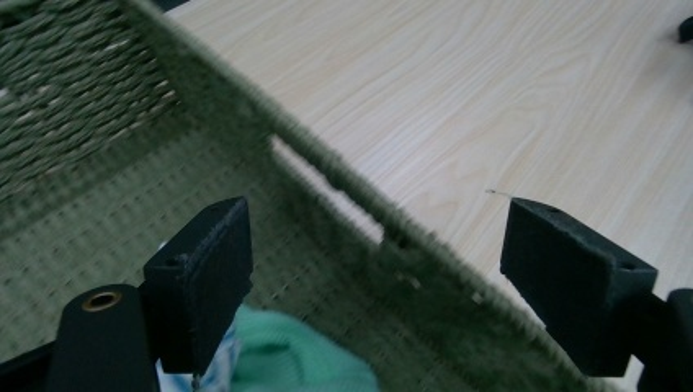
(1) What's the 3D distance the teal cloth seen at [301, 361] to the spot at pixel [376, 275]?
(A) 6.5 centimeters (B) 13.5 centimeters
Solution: A
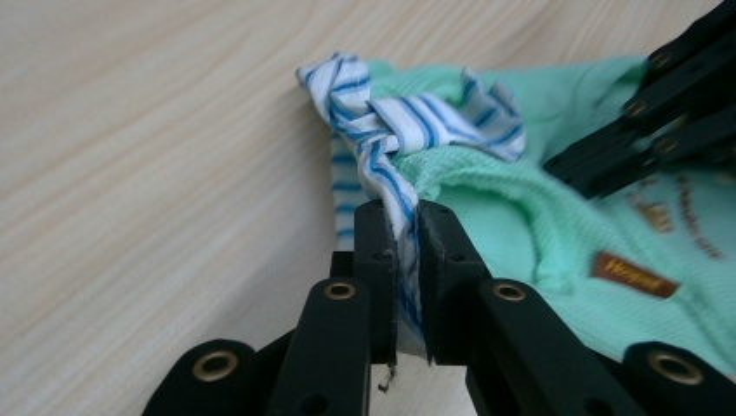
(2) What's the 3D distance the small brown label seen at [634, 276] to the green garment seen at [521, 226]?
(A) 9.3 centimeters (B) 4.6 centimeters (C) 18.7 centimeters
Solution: B
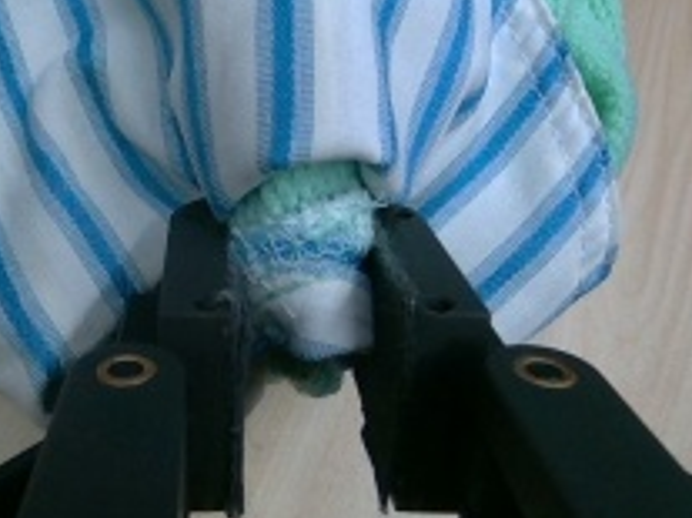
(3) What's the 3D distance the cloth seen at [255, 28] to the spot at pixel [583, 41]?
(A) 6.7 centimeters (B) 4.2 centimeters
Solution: A
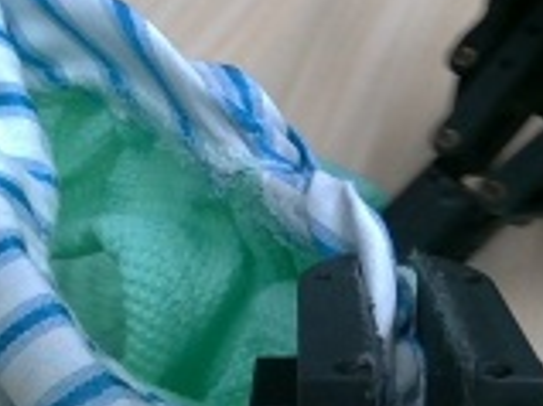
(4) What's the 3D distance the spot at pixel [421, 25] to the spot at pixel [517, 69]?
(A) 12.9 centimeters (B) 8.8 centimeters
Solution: A
